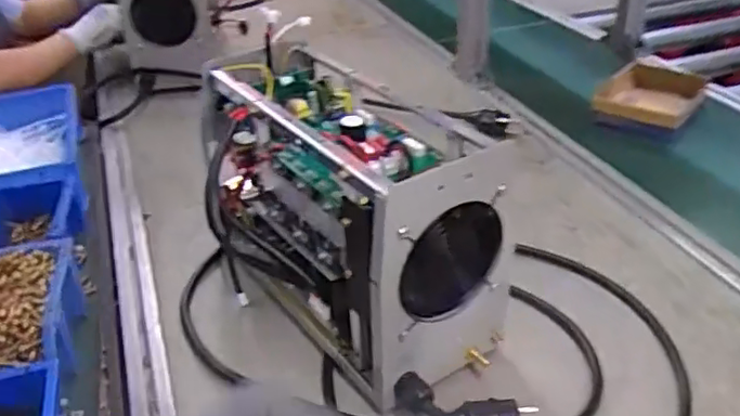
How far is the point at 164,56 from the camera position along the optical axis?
4.164 ft

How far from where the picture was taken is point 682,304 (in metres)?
0.72

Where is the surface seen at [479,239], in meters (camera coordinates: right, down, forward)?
(0.094, 0.027, 0.587)

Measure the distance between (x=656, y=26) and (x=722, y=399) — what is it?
1096 mm

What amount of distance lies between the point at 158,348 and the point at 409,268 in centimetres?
32.3

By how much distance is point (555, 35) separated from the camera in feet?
4.98

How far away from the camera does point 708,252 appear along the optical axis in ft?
2.63

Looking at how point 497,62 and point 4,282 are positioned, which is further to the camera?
point 497,62

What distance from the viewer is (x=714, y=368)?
0.66 meters

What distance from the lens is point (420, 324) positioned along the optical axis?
0.58 m

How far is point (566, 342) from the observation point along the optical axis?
2.253ft

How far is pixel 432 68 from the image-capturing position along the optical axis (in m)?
1.35

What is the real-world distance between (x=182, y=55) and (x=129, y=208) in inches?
16.05

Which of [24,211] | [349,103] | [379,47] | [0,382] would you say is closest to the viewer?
[0,382]

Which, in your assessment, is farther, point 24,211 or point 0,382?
point 24,211

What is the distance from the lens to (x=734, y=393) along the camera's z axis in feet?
2.07

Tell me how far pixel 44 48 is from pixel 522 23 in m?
1.00

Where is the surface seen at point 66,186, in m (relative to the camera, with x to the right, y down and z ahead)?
(-0.363, -0.025, 0.811)

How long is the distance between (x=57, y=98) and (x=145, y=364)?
547mm

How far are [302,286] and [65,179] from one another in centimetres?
35.8

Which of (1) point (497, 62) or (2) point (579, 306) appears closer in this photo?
(2) point (579, 306)

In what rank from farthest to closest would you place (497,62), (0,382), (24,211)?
(497,62) > (24,211) > (0,382)

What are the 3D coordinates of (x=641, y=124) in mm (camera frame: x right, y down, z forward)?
(416, -128, 1053)
